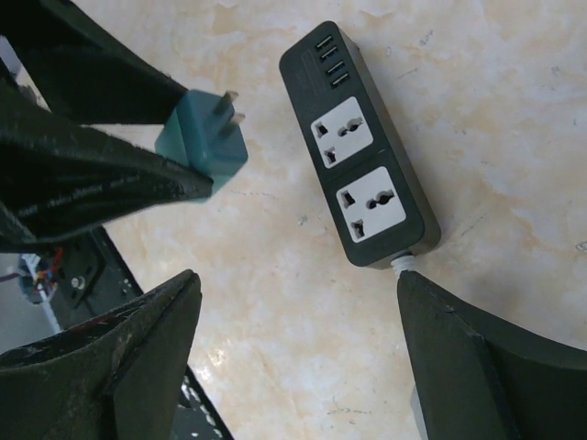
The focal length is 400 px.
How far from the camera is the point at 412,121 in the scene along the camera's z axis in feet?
0.816

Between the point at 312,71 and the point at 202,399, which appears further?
the point at 202,399

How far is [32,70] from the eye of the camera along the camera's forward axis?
18.1 cm

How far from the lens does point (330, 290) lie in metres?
0.271

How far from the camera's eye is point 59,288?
0.445 metres

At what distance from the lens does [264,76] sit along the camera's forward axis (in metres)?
0.320

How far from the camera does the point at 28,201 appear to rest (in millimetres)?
162

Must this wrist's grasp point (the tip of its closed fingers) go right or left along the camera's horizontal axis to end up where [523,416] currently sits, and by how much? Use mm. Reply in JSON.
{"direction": "right", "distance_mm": 35}

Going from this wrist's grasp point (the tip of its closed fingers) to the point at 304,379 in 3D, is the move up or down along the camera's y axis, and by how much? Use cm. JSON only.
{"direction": "down", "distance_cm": 9.0}

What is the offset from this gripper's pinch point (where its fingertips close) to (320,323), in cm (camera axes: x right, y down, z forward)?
(1.6, 5.0, 12.5)

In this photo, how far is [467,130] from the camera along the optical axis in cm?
23.0

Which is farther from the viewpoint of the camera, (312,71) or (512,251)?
(312,71)

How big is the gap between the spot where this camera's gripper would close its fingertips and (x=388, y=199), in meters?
0.095

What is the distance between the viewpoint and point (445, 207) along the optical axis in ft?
0.765

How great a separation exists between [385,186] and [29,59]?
0.583ft

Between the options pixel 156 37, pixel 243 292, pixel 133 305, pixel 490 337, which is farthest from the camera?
pixel 156 37

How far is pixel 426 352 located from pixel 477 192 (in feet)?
0.459

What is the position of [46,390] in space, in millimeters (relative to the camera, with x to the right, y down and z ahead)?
(-38, 26, 62)

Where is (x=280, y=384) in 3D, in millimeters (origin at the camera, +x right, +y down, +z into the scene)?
(-9, 120, 287)

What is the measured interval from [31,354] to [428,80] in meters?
0.244

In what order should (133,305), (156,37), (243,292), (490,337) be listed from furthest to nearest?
(156,37) → (243,292) → (133,305) → (490,337)

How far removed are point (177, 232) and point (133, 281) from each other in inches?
3.10

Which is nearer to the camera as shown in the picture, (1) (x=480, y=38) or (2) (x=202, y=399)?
(1) (x=480, y=38)

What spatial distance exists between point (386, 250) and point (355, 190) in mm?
40

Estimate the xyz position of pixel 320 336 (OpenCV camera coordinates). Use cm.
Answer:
(1.9, 8.1, 27.3)

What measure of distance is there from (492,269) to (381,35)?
170 mm

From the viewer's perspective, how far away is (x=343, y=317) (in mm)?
264
